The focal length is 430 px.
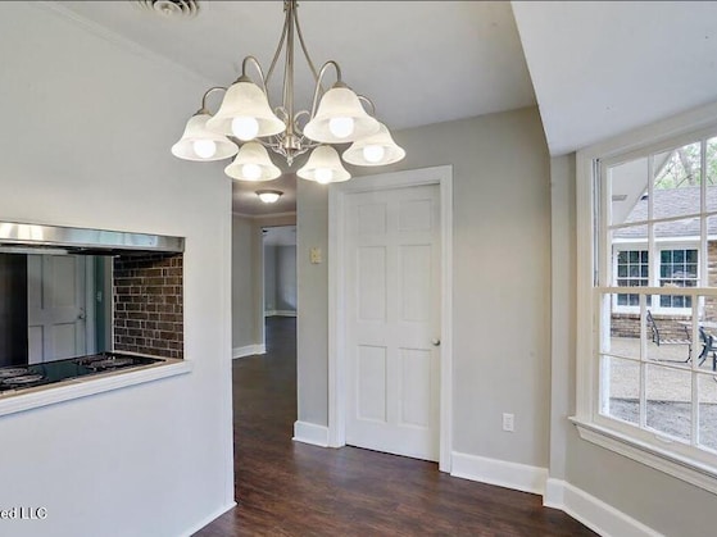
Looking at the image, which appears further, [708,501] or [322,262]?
[322,262]

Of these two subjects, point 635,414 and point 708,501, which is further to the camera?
point 635,414

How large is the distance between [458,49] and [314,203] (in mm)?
1697

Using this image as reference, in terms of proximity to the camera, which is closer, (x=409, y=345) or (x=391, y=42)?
(x=391, y=42)

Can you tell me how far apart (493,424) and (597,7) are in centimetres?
237

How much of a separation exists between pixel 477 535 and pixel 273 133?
217cm

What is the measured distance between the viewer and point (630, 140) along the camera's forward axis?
2.16m

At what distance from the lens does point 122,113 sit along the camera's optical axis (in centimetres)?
190

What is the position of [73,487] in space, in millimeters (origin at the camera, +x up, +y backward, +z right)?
(-859, -1650, -1115)

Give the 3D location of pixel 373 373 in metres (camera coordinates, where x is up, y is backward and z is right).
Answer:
(-0.80, -3.27, 0.11)

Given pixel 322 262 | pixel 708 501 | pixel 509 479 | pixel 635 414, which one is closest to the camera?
pixel 708 501

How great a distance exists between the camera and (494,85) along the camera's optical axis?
7.76ft

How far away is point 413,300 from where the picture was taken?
313 cm

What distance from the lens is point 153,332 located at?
2264 millimetres

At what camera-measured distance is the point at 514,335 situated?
2.74 metres

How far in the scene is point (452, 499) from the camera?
2.56 m

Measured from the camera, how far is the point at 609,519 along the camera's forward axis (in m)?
2.21

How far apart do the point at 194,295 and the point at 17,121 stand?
1.04 metres

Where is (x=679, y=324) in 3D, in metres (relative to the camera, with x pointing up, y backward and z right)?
(-0.26, -2.00, 1.46)

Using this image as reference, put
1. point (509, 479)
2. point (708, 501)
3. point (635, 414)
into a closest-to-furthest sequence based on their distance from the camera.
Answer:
point (708, 501) → point (635, 414) → point (509, 479)

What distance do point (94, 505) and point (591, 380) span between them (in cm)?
246

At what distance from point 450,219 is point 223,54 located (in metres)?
1.69

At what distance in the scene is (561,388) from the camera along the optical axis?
98.8 inches
